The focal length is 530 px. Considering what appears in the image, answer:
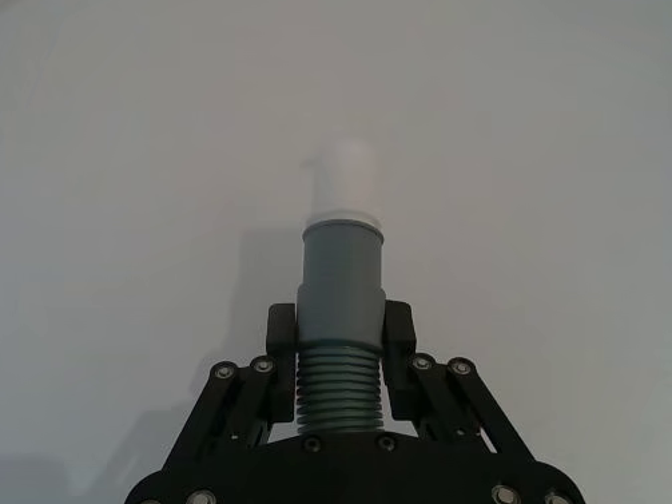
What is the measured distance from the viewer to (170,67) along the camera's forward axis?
283mm

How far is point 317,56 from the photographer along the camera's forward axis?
27.2 cm

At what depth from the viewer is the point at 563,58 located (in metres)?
0.251

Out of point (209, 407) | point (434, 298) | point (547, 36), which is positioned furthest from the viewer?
point (547, 36)

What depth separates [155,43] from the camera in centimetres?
29.3

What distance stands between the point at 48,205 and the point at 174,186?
0.063 m

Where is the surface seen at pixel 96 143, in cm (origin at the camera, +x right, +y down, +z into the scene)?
(-12.2, -5.5, 26.4)

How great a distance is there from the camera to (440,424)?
0.129 meters

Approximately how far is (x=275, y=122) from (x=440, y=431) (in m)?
0.176

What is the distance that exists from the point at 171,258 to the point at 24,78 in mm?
159

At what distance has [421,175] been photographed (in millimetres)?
234

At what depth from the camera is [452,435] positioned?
12.3 cm

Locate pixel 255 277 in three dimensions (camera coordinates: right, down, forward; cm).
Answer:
(-3.4, 1.1, 22.2)

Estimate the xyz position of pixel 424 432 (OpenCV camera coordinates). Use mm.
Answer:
(24, 49, 142)

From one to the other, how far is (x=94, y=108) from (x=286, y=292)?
0.505 feet

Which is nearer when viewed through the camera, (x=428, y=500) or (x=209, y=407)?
(x=428, y=500)

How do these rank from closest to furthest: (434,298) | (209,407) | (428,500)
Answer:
(428,500) → (209,407) → (434,298)

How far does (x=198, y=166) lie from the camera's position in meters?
0.251

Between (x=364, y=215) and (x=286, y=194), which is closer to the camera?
(x=364, y=215)

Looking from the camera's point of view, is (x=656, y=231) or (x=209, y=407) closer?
(x=209, y=407)

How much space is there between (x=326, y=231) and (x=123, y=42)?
0.688ft

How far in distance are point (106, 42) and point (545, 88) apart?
0.786 feet

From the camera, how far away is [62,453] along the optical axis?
0.198 m
